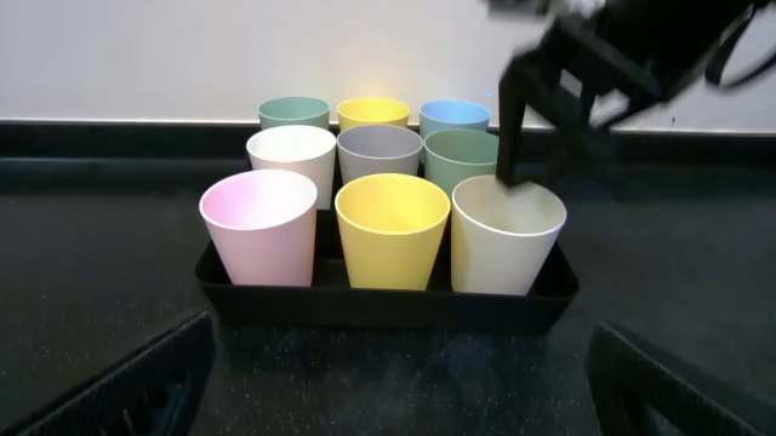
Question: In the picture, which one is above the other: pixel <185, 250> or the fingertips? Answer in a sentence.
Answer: Pixel <185, 250> appears above the fingertips in the picture.

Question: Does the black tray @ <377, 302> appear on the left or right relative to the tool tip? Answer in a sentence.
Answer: The side of the gripper that the black tray @ <377, 302> is on is the left.

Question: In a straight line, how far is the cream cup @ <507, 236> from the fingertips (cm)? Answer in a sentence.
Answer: Distance from the claw tips to the cream cup @ <507, 236> is estimated at 16.0 cm.

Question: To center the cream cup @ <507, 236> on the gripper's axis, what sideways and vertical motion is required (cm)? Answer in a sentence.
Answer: To center the cream cup @ <507, 236> on the tool axis, the gripper moves 6.7 cm to the right and 4.0 cm down.

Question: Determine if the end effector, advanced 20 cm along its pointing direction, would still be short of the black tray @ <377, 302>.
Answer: No.

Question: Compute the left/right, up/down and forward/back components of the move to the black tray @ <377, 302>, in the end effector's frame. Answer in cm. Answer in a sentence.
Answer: In the end effector's frame, the offset from the fingertips to the black tray @ <377, 302> is 1.0 cm to the left, 9.1 cm down and 13.7 cm forward.

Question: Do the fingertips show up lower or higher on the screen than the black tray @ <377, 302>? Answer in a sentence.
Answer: The fingertips are lower in the picture.

